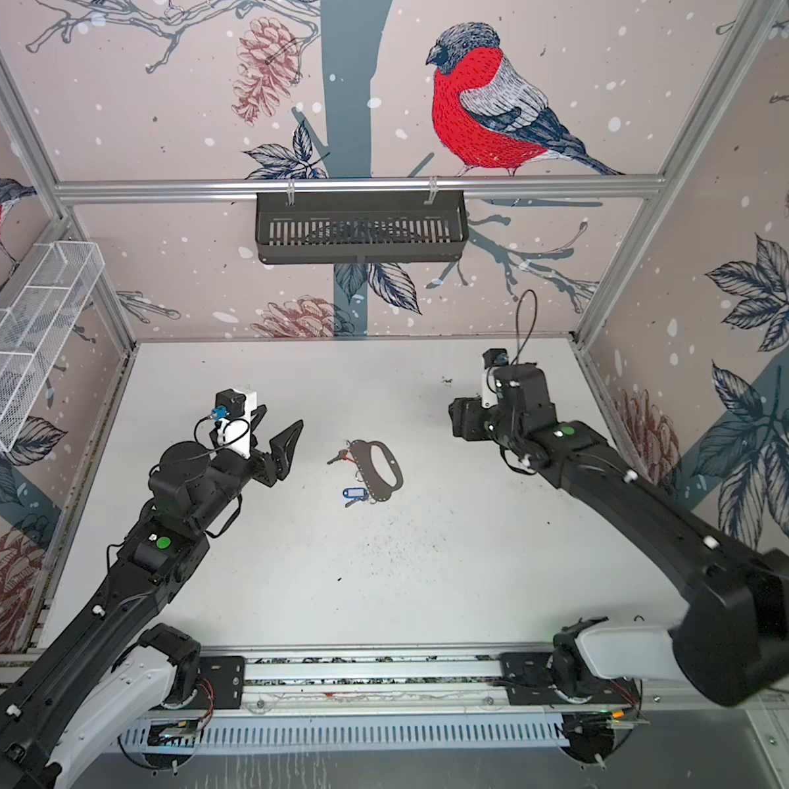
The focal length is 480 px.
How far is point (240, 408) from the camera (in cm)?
60.8
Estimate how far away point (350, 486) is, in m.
0.98
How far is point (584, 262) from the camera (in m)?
1.11
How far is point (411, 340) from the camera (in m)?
1.28
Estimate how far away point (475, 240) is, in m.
1.09
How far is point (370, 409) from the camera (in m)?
1.10
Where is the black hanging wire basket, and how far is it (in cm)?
(328, 227), 110.7 cm
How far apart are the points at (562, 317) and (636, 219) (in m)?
0.28
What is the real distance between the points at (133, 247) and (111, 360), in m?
0.33
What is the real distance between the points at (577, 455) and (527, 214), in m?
0.66
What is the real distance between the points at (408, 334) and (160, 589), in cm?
93.2
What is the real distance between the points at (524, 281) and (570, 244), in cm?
12.8
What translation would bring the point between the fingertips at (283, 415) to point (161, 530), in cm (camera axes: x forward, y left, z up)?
-15.5, 13.0, -12.6
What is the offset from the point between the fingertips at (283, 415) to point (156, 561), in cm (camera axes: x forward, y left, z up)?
-18.8, 12.5, -15.0
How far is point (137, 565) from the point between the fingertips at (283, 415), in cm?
28.5
